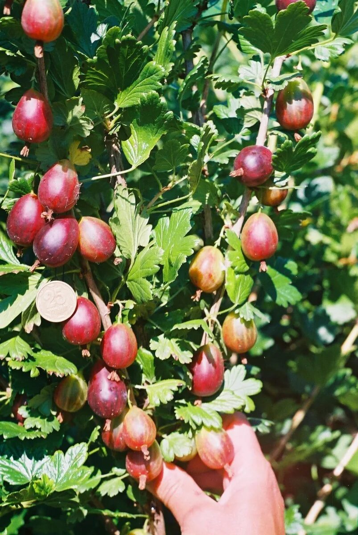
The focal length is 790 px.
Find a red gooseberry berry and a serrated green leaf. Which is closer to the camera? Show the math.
Red gooseberry berry: at (32, 119), depth: about 38.5 cm
Serrated green leaf: at (129, 224), depth: about 42.6 cm
Depths: 38.5 < 42.6
Closer: red gooseberry berry
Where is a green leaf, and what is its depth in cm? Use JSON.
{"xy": [282, 30], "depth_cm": 42.5}
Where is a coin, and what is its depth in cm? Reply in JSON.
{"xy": [56, 301], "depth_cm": 40.8}
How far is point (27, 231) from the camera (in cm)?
40.2
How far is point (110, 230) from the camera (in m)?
0.420
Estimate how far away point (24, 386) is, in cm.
44.4
